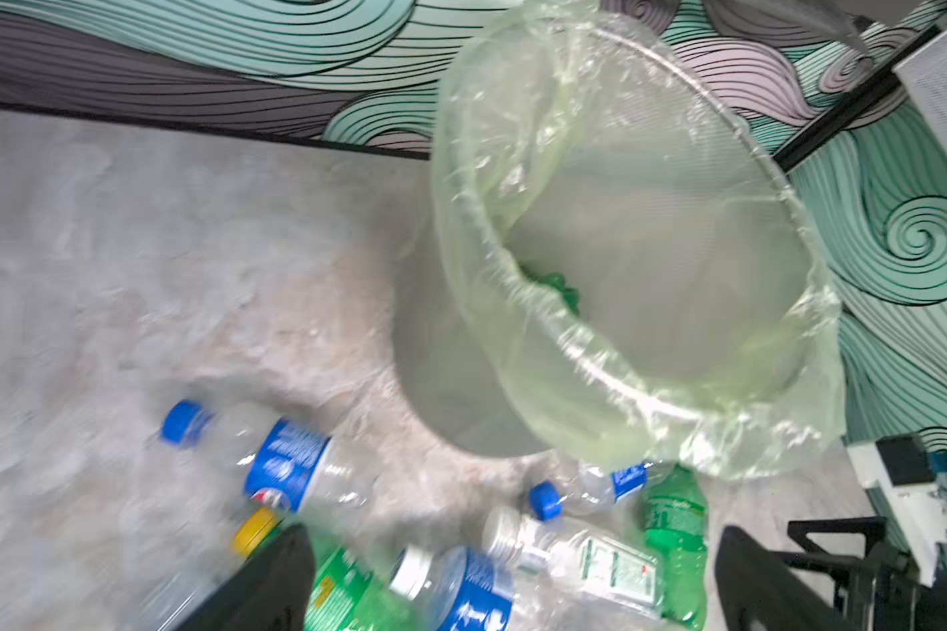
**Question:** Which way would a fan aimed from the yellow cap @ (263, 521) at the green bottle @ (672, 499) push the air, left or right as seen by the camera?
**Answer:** right

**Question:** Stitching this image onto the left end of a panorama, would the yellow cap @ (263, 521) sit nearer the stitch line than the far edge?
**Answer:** no

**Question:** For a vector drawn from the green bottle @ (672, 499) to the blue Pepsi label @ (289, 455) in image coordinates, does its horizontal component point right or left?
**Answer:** left

